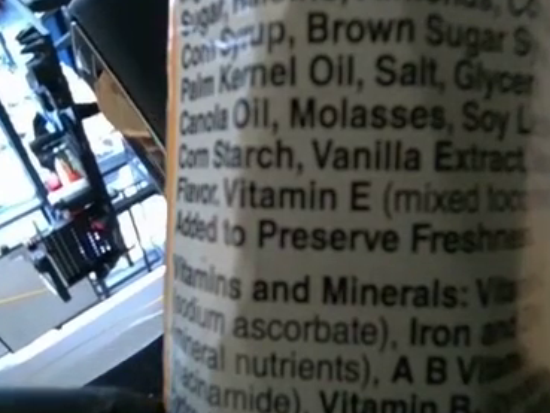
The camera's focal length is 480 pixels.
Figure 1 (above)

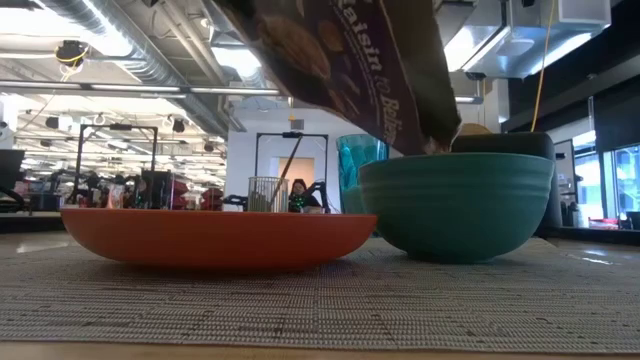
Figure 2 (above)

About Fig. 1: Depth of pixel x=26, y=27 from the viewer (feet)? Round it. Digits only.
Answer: 6
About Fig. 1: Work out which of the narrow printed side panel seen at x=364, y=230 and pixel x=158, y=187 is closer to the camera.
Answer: narrow printed side panel seen at x=364, y=230
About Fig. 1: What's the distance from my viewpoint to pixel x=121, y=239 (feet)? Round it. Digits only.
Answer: 9
